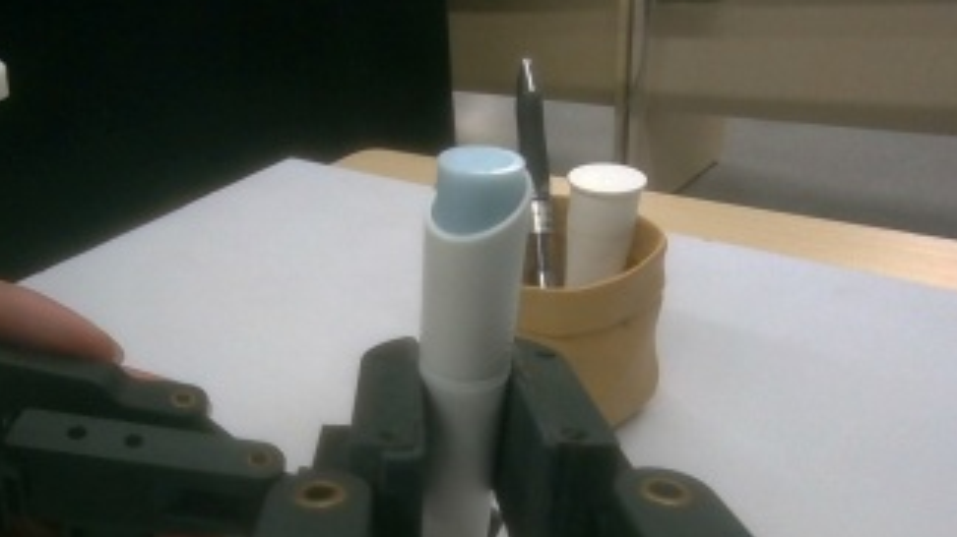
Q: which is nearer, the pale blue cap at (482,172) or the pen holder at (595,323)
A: The pale blue cap.
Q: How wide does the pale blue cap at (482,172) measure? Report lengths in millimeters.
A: 10 mm.
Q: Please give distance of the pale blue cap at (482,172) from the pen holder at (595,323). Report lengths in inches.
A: 6.2 in.
